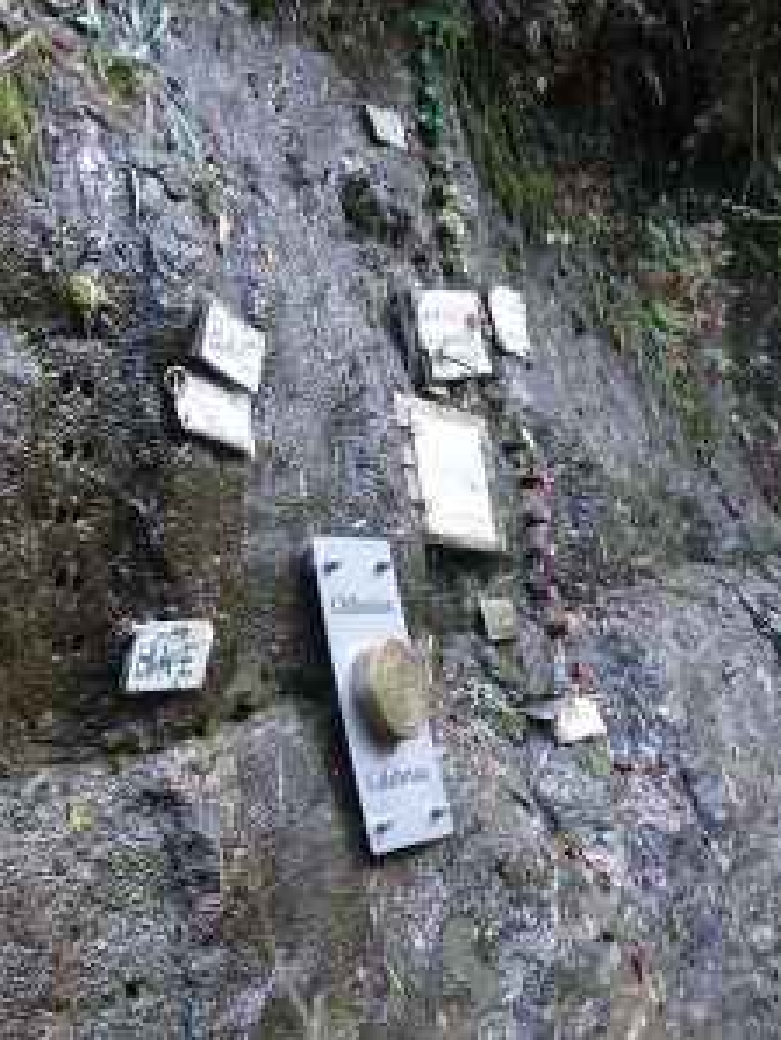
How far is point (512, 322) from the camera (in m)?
3.13
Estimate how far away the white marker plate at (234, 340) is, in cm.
210.5
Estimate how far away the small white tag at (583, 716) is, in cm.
285.5
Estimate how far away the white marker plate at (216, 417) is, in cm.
206.5
